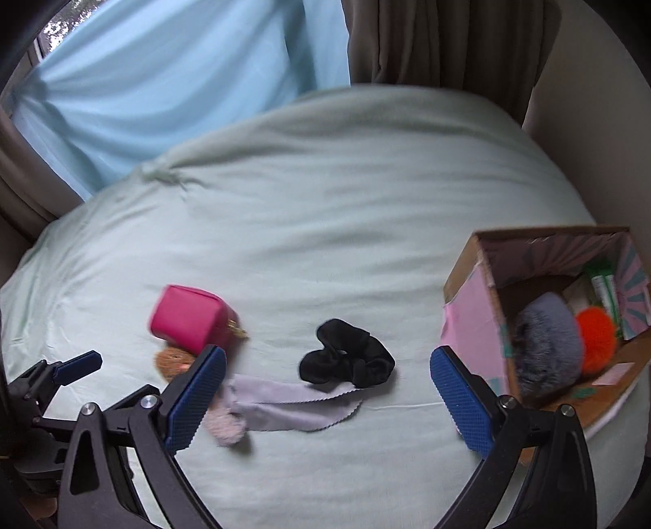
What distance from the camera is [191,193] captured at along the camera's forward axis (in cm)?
34.9

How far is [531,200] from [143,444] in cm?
44.6

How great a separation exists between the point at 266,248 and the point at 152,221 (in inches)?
9.31

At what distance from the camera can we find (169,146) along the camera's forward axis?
604mm

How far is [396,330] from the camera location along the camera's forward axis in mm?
222

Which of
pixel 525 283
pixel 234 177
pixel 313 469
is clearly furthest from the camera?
pixel 234 177

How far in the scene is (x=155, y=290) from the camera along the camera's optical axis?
275mm

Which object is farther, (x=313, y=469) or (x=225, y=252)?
(x=225, y=252)

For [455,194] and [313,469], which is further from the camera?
[455,194]

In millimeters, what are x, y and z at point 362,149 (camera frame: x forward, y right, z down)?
(333, 55, -189)

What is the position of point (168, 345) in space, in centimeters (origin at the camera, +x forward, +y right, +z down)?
(23.8, -18.1, 7.9)

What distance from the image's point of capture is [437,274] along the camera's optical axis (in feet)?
0.785

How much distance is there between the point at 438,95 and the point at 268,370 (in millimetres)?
536

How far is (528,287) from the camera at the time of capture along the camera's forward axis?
200 millimetres

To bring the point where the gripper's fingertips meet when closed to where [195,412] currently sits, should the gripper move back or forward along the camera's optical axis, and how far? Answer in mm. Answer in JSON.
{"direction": "back", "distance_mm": 55}

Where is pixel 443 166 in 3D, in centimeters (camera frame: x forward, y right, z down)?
(30.2, 16.9, -15.7)

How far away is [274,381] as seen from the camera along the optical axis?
0.211 metres

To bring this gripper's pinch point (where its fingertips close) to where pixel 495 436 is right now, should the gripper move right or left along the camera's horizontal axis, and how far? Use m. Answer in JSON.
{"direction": "right", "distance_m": 0.052}

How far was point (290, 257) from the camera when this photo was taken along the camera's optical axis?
0.889ft

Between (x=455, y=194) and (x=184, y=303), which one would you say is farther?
(x=455, y=194)

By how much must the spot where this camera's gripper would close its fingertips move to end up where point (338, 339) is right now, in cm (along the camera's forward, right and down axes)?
(7.0, 0.9, 1.4)

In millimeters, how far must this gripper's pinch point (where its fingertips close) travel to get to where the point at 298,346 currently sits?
105

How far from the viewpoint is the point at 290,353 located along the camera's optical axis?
22.4 centimetres

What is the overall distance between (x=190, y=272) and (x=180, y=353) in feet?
0.376

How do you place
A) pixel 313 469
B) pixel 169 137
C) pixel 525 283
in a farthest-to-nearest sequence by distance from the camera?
pixel 169 137 → pixel 525 283 → pixel 313 469

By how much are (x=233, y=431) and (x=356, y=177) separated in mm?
328

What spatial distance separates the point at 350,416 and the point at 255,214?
0.849ft
